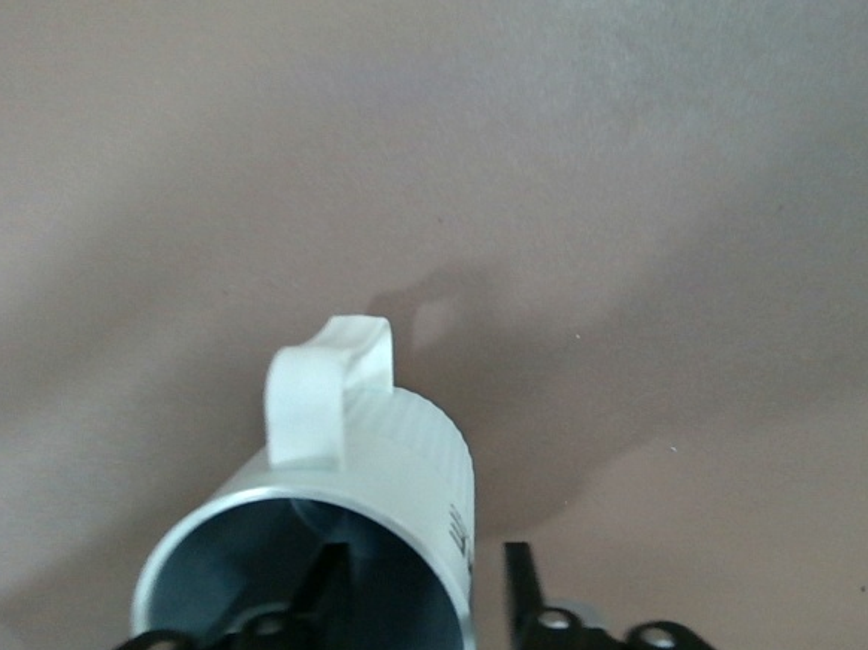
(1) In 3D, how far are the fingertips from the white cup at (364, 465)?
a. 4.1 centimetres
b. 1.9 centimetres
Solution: a
